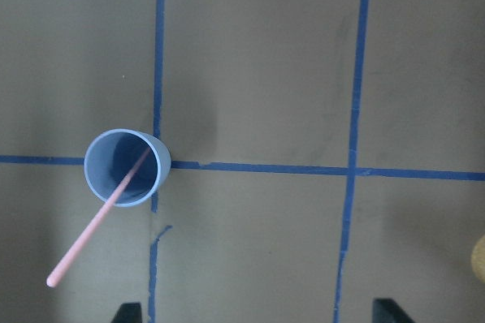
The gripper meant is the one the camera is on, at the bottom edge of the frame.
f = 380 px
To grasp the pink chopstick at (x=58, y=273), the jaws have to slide left.
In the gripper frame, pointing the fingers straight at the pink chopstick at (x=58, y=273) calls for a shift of 14.7 centimeters to the left and 3.4 centimeters down.
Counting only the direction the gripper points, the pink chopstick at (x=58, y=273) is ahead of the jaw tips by 13.6 centimeters.
